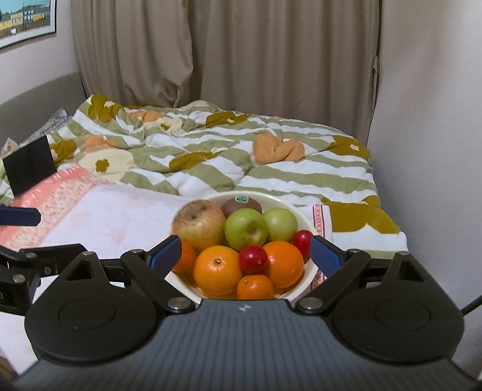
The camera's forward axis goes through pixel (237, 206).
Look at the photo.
Operator: Tell me the x, y and z of the big blotchy apple as seen from the camera, in inches, with x right, y up, z backward.
Robot: -2.1, -1.8, -10.1
